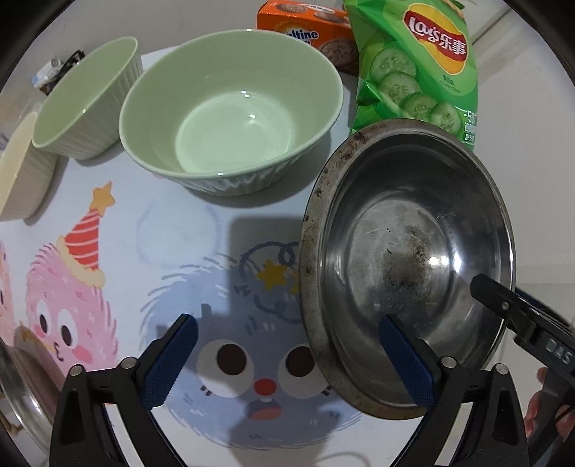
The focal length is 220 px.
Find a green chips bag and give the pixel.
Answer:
[420, 65]

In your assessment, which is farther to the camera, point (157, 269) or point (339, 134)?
point (339, 134)

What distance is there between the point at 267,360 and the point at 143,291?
0.326ft

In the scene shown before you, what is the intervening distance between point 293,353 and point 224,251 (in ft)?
0.274

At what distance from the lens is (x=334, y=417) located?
14.2cm

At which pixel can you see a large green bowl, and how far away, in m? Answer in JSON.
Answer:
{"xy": [230, 111], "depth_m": 0.148}

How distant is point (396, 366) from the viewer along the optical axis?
0.083 metres

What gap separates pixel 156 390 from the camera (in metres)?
0.061

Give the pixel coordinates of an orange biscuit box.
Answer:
(298, 32)

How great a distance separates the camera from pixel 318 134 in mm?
91

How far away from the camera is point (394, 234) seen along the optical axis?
0.152 meters

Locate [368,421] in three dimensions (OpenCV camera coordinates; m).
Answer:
(0.071, 0.150, 0.146)

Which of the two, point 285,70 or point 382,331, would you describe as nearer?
point 382,331

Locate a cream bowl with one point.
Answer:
(18, 172)

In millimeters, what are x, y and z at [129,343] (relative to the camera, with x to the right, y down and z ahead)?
(-119, 68, 126)

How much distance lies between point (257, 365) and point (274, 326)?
0.031 metres

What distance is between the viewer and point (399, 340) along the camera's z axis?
8.6 cm

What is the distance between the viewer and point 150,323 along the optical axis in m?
0.130

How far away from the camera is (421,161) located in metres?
0.127

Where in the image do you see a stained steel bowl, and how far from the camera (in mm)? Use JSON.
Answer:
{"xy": [406, 265], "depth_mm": 152}

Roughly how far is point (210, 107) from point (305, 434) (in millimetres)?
281

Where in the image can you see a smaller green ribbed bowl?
(89, 100)

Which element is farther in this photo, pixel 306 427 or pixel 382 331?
pixel 306 427
